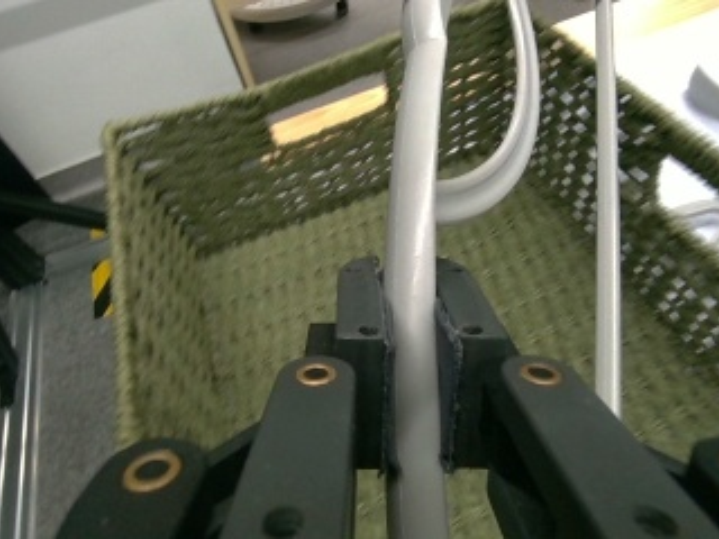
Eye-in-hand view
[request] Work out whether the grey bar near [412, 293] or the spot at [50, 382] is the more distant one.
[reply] the spot at [50, 382]
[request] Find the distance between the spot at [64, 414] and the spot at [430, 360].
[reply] around 107.3 cm
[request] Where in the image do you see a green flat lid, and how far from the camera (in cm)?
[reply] I can't see the green flat lid here.
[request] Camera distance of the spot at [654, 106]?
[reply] around 22.1 cm
